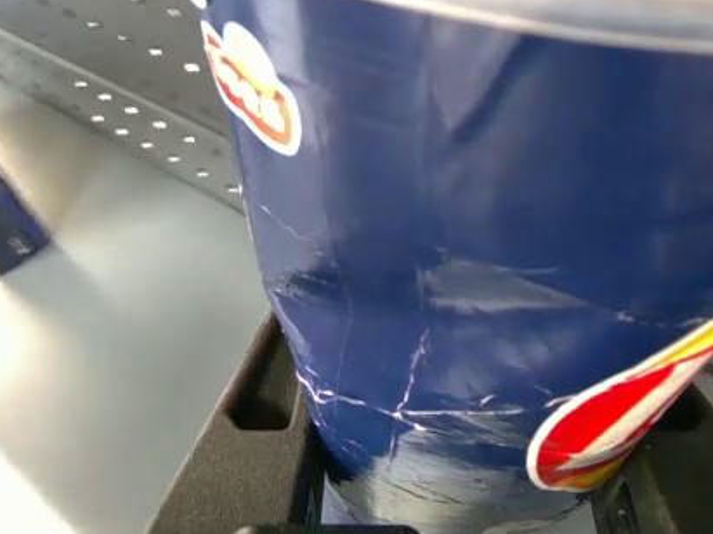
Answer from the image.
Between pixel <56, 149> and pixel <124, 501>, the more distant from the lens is pixel <56, 149>.
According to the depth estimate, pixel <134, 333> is 31.0cm from the camera.
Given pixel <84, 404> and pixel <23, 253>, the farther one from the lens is pixel <23, 253>.
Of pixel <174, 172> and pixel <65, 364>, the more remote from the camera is pixel <174, 172>.
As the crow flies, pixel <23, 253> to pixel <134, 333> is 9.3cm.
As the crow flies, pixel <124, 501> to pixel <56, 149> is 26.1cm.
